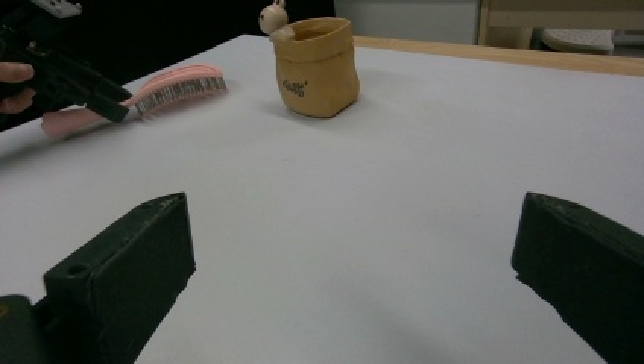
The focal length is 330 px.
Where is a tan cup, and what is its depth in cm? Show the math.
Pixel: (318, 82)
Edges: (276, 74), (354, 63)
Apparent size = √((354 − 276)² + (74 − 63)²) = 79 px
True size ≈ 7.7 cm
Depth = focal length × true size / apparent size = 330 × 7.7 / 79 = 32.2 cm
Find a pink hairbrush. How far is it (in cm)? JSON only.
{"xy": [189, 82], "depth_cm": 41.6}
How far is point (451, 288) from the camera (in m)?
0.162
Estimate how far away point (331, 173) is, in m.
0.255
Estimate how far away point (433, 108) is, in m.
0.304
